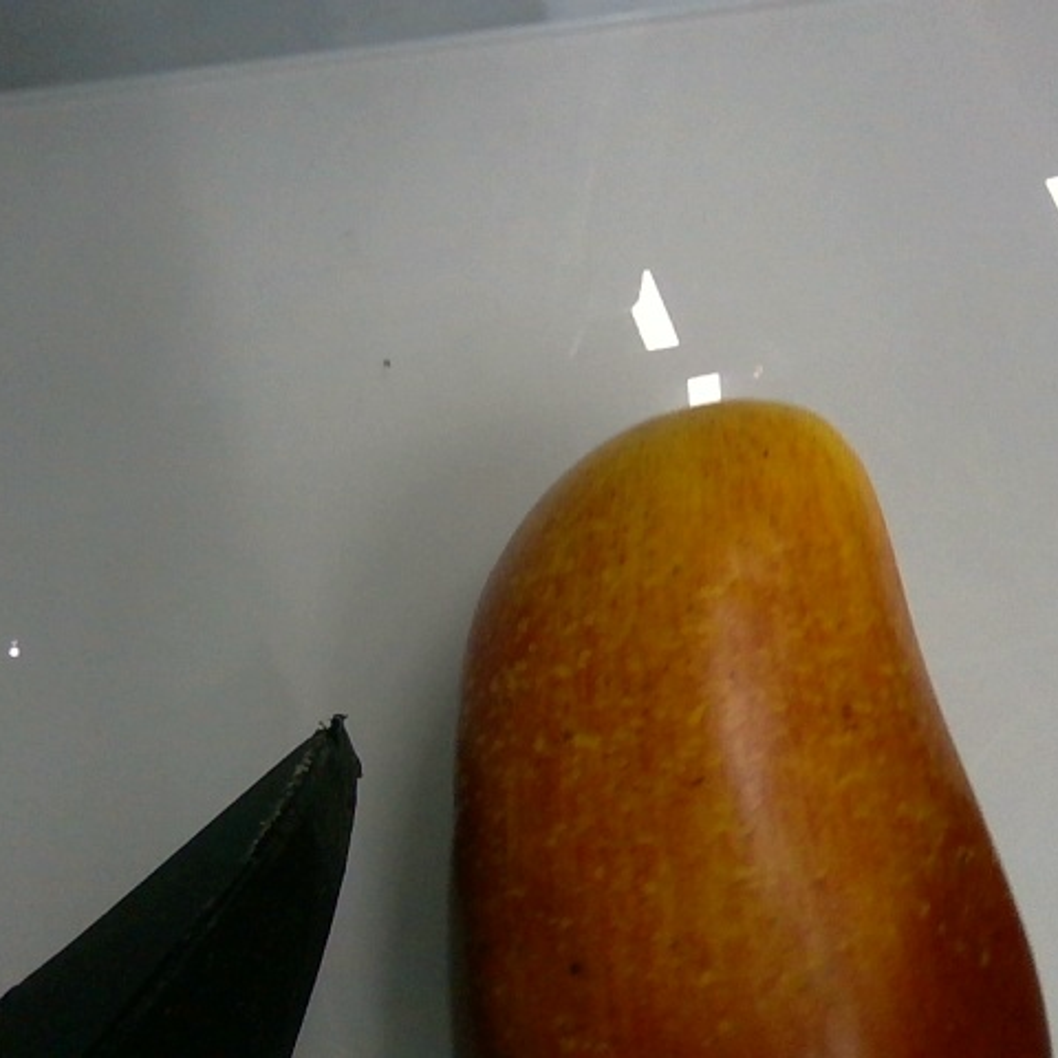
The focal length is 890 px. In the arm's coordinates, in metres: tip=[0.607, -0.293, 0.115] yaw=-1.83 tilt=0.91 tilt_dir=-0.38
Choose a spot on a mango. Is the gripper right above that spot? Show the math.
Mango: pixel (732, 774)
Where the gripper would land: (712, 750)
Error right in the image ~ -0.003 m
Error up in the image ~ -0.005 m
Image right, in the arm's axes = (cos(yaw), sin(yaw)) = (cos(-1.83), sin(-1.83)) = (-0.256, -0.967)
Image up, in the arm's axes = (-sin(yaw), cos(yaw)) = (0.967, -0.256)
Move = error right * image right + error up * image up = -0.003 * (-0.256, -0.967) + (-0.005) * (0.967, -0.256) = (-0.004, 0.004) m
Target = tip + move = (0.607, -0.293) + (-0.004, 0.004) = (0.603, -0.289) m
Distance to move = sqrt((-0.004)**2 + 0.004**2) = 0.006 m
Lined up (within 0.02 m)? 0.006 < 0.02, so yes
